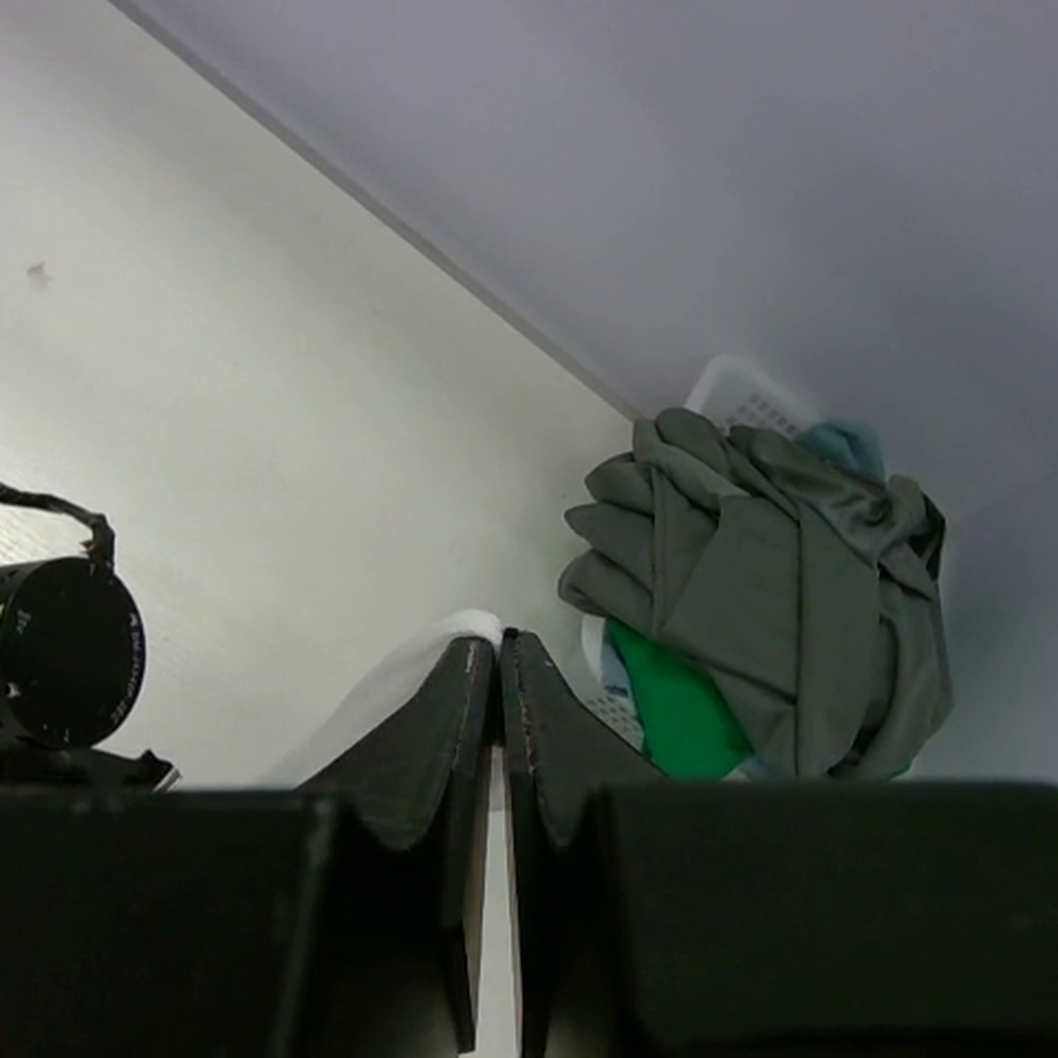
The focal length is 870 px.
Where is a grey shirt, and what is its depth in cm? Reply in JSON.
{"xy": [790, 594], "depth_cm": 49.5}
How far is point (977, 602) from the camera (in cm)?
65.2
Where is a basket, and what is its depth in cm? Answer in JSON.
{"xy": [735, 393], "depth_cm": 71.9}
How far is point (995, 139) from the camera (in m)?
0.540
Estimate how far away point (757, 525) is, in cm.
51.3
